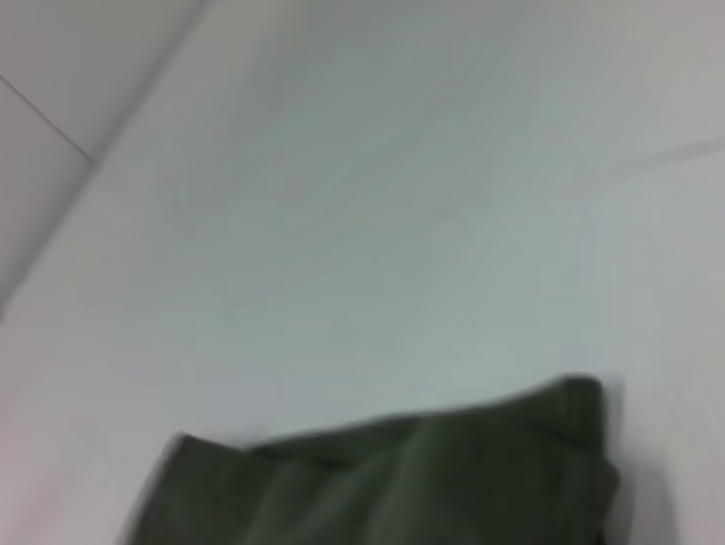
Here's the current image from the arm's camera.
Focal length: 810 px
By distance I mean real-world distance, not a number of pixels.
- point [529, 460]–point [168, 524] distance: 21 centimetres.
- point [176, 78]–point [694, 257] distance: 79 centimetres.
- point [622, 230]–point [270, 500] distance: 21 centimetres.
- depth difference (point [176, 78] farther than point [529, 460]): 69 centimetres.
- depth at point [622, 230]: 37 centimetres.
